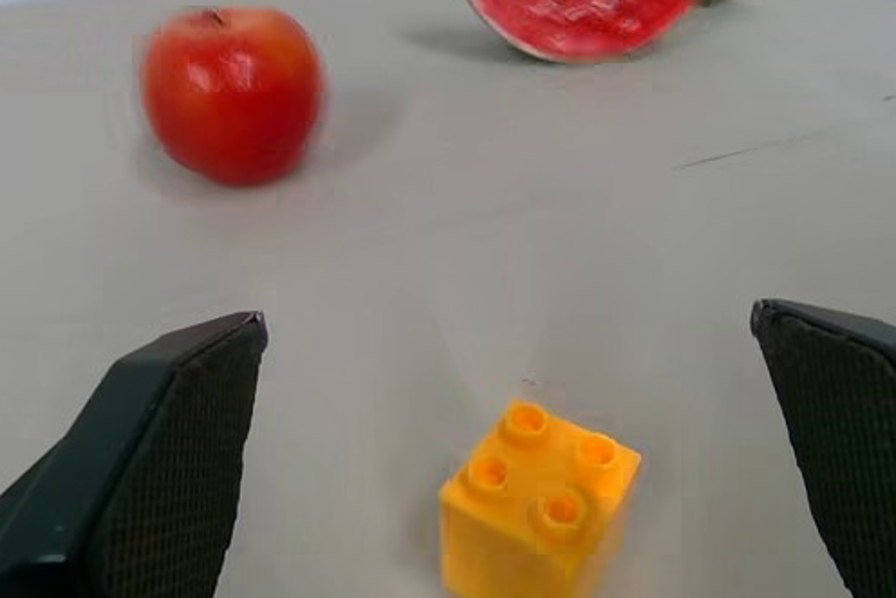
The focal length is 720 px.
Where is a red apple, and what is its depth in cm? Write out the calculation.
Pixel: (230, 76)
Opposite edges: (142, 101), (321, 92)
Apparent size = √((321 - 142)² + (101 - 92)²) = 179 px
Real size ≈ 6.8 cm
Distance = focal length · real size / apparent size = 720 · 6.8 / 179 = 27.4 cm
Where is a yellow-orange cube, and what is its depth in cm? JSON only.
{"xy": [532, 510], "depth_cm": 13.5}
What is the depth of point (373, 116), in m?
0.35
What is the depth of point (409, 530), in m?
0.17
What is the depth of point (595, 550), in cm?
13.8
